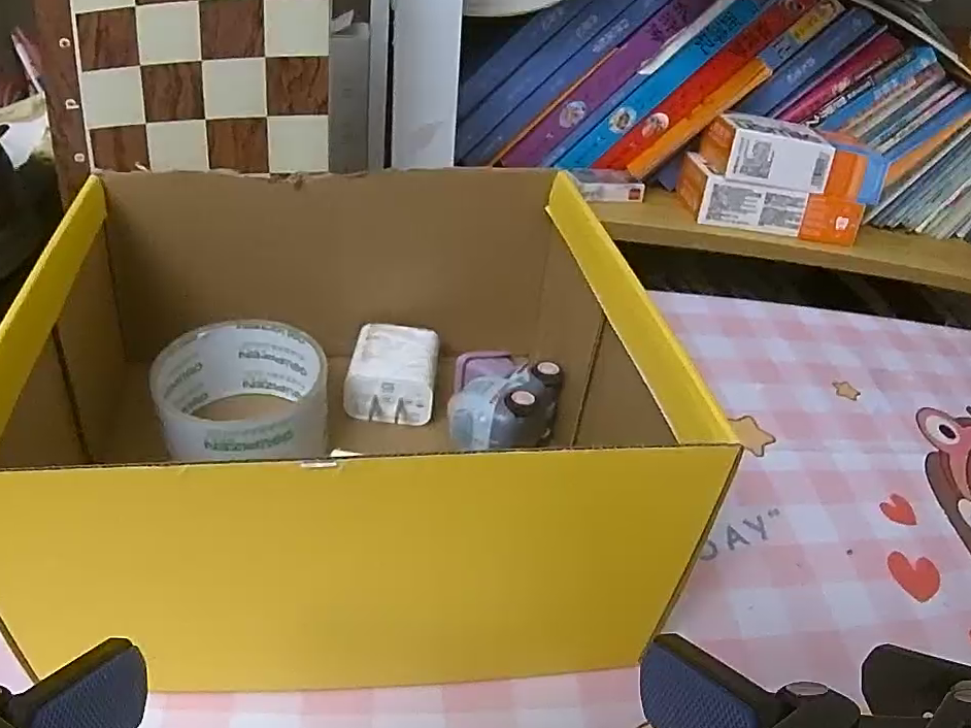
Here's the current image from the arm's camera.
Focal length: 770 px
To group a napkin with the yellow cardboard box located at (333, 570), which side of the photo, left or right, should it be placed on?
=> Left
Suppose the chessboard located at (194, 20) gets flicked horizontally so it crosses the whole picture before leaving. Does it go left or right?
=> Right
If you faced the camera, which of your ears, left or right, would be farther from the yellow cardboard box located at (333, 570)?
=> Left
